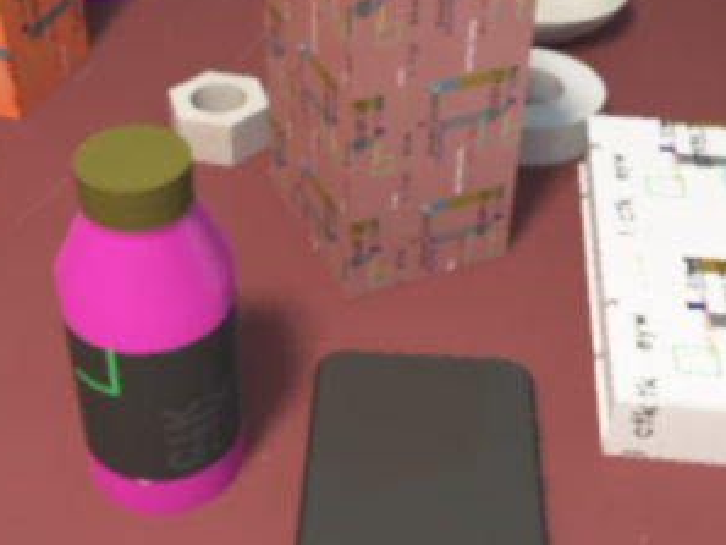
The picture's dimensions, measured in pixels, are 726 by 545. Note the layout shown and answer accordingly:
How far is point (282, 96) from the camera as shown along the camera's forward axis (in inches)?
17.14

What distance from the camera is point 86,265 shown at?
0.300m

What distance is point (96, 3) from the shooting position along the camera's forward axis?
59.5cm

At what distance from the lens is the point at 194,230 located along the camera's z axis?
303 mm

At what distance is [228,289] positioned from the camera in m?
0.316
